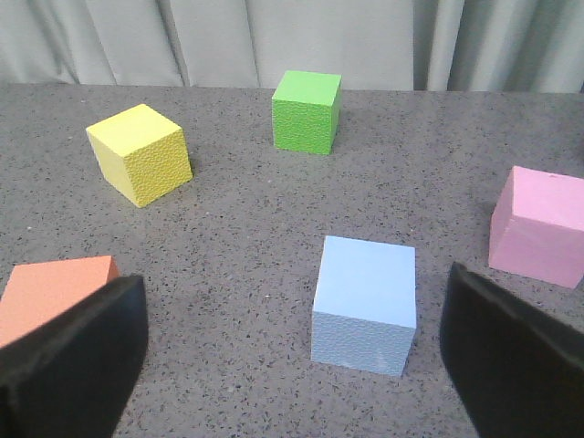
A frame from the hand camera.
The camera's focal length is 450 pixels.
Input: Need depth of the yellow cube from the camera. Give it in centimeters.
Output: Around 38.2cm.
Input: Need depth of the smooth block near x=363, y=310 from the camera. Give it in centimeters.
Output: Around 26.2cm.
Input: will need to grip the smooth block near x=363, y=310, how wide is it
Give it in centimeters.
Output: My estimate is 5.9cm.
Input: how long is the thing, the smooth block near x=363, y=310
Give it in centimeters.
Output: Roughly 8.3cm.
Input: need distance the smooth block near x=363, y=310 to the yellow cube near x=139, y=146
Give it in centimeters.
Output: Approximately 23.7cm.
